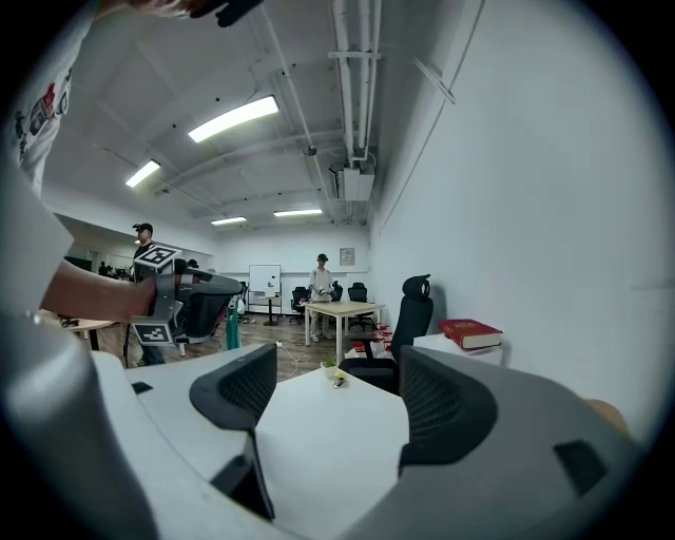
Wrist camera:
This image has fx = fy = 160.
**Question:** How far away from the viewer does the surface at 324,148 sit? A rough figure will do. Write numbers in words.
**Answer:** Two hundred thirty-two centimetres.

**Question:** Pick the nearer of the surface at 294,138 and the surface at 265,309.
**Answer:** The surface at 294,138.

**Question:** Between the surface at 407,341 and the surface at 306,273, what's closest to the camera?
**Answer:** The surface at 407,341.

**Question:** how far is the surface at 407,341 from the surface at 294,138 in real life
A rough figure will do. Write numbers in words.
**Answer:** Three hundred seventeen centimetres.

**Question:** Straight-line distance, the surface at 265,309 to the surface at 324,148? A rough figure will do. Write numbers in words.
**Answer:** Four hundred ninety-six centimetres.

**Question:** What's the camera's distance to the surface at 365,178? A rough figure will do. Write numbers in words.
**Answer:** Two hundred fifty centimetres.

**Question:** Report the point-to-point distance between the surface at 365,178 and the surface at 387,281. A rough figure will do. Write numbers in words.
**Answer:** One hundred eighty centimetres.

